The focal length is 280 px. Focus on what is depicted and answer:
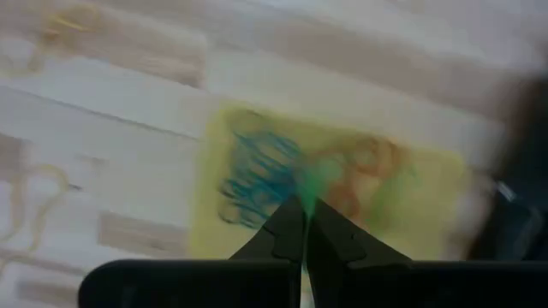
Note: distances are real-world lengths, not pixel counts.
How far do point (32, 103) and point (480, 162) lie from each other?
41.7 cm

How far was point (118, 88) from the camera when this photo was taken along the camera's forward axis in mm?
244

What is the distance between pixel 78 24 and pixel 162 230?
0.651 feet

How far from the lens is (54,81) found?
24.2cm

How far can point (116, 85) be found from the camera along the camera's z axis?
0.243m

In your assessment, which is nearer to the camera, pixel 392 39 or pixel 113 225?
pixel 392 39

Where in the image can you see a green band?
(314,181)

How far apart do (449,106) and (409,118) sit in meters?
0.037

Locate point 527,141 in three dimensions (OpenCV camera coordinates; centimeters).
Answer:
(23.0, -1.3, 25.1)

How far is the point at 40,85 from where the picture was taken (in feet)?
0.797

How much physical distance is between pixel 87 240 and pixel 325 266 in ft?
0.974

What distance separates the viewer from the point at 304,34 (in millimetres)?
234

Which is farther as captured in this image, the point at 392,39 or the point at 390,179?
the point at 390,179

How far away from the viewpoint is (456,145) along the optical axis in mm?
257

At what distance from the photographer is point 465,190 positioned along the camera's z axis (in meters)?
0.268

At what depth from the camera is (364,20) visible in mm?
231

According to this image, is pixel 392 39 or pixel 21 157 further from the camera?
pixel 21 157

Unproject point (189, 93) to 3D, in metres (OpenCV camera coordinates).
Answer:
(-0.075, -0.055, 0.245)
